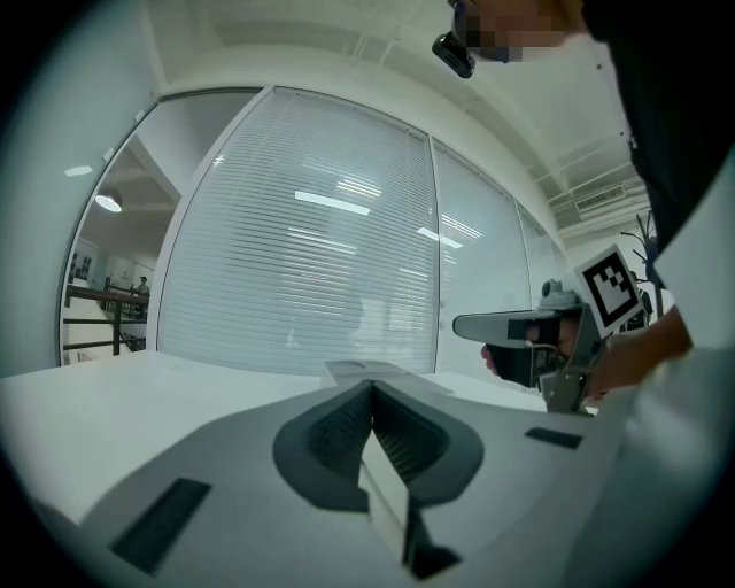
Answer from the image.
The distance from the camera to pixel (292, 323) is 54.6 cm.
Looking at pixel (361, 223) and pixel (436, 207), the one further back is pixel (436, 207).
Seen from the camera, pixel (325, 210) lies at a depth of 63.3 cm.
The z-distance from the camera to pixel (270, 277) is 53.5 cm.
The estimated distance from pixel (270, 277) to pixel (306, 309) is 16.3 cm.
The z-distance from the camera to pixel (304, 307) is 56.8 cm.
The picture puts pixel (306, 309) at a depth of 56.8 cm.
